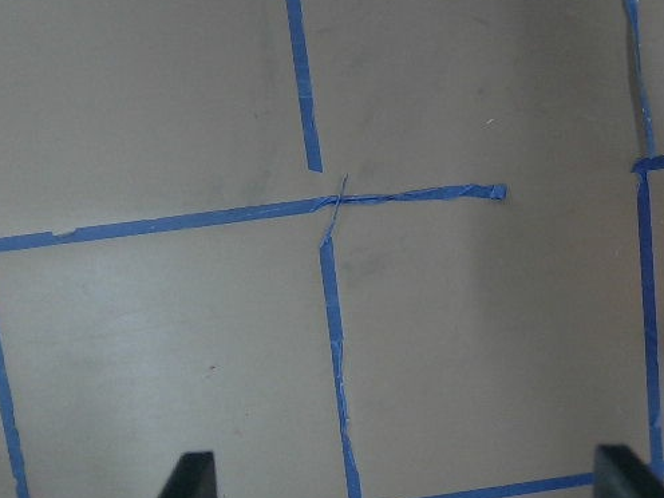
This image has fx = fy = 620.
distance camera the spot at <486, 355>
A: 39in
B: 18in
B

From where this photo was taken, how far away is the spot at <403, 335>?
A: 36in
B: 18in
B

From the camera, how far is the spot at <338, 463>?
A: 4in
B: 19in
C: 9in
B

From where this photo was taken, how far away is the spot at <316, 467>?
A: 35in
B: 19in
B

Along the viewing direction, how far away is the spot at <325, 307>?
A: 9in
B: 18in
B

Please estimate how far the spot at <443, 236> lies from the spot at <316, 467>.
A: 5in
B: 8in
B

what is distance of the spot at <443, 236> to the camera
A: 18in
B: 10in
A

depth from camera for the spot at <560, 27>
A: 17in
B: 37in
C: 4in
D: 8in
A

